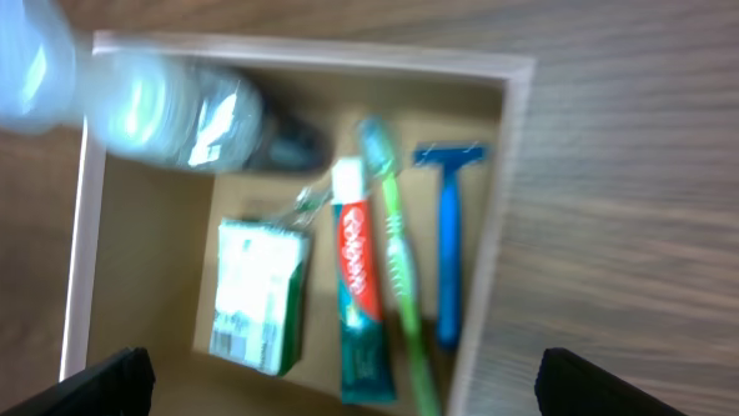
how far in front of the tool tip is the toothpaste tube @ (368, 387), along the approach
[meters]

approximately 0.110 m

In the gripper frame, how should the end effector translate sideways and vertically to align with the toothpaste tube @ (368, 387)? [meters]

right: 0.018 m, down: 0.121 m

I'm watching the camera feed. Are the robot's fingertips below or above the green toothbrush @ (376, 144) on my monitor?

below

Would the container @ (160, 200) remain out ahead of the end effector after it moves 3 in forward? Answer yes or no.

yes

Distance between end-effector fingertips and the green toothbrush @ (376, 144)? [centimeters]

approximately 16.4 cm

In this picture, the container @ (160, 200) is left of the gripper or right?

left

